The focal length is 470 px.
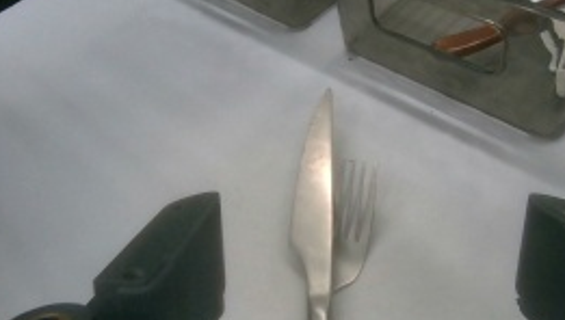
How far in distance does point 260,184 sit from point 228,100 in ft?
0.25

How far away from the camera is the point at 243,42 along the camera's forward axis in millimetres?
355

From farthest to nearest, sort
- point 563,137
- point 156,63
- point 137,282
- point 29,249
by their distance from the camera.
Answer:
point 156,63 → point 29,249 → point 563,137 → point 137,282

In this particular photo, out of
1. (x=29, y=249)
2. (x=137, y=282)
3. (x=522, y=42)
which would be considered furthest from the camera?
(x=29, y=249)

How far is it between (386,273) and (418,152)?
0.243ft

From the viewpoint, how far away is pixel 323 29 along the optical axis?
34.2 centimetres

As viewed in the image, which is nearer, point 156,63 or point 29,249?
point 29,249

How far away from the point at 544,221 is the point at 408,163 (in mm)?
168

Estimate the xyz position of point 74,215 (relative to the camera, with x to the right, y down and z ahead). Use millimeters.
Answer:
(-122, 33, 290)

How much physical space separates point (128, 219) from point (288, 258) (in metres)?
0.10

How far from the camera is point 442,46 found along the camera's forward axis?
26.4cm

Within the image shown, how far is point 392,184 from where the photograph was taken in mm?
245

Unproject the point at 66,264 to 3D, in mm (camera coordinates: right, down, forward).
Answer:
(-119, 58, 269)

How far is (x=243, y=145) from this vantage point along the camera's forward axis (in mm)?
290

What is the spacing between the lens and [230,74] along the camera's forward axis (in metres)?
0.34

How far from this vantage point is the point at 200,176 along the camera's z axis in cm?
28.4

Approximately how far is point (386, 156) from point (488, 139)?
56mm

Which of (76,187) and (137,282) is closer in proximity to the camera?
(137,282)

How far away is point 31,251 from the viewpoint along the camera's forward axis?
11.09 inches

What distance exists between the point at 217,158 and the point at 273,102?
0.172 feet

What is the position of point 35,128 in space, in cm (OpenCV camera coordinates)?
(-17.3, -2.1, 35.1)

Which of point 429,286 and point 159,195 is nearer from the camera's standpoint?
point 429,286

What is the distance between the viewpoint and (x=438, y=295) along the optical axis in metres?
0.20
